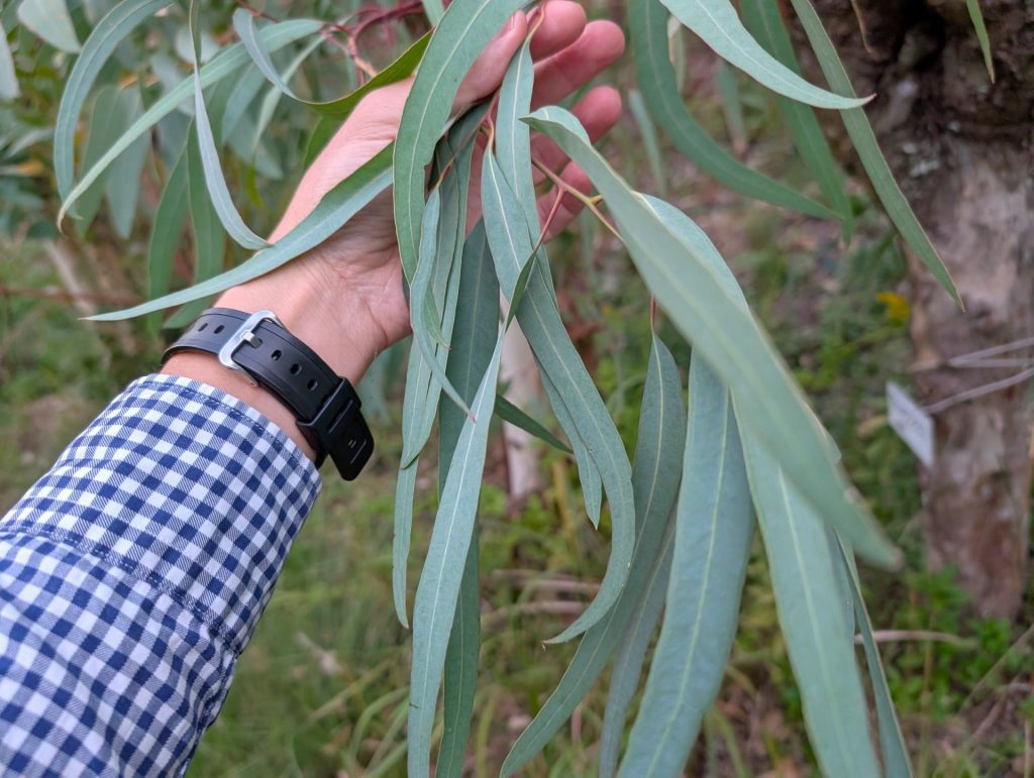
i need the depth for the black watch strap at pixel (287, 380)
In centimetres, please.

~39.0 cm

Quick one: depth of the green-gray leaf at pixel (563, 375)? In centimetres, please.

~32.2 cm

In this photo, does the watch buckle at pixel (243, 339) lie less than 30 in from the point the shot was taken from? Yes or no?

Yes

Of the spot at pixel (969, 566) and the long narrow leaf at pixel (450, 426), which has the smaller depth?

The long narrow leaf at pixel (450, 426)

